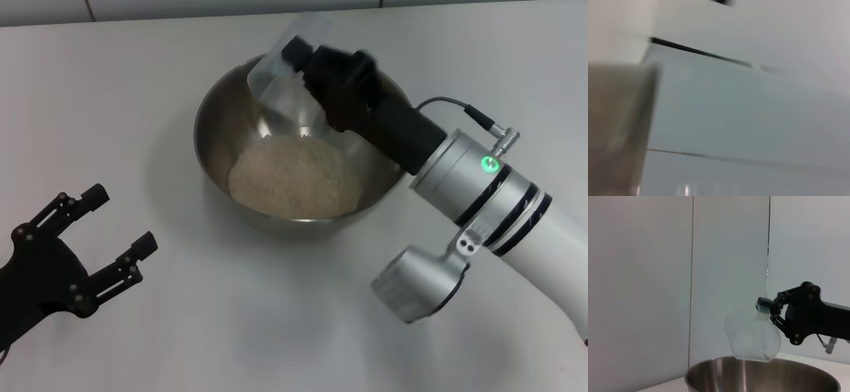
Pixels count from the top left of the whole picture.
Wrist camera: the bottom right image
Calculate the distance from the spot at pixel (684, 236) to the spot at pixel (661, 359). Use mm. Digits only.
306
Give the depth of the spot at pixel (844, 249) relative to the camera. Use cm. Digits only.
77.7
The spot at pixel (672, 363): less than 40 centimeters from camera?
no
